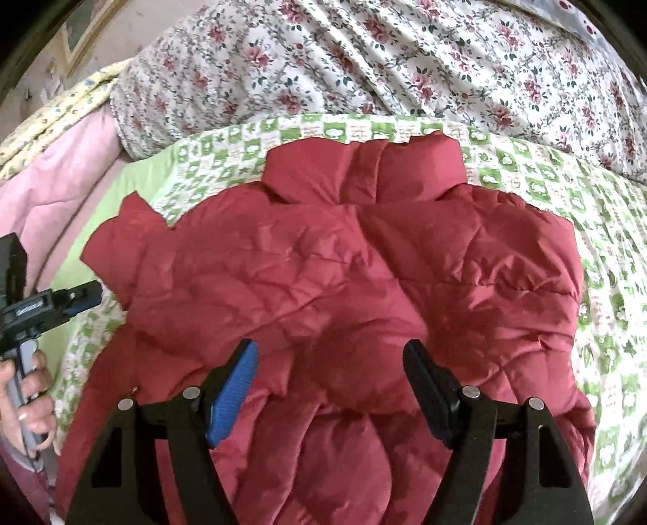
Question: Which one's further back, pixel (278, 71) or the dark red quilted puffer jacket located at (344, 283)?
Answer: pixel (278, 71)

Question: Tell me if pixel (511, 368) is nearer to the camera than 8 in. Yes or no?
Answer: yes

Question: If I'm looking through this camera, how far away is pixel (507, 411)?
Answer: ~2.4 in

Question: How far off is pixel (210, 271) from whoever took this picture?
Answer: ~7.8 in

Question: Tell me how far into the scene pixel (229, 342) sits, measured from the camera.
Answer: ~6.5 in

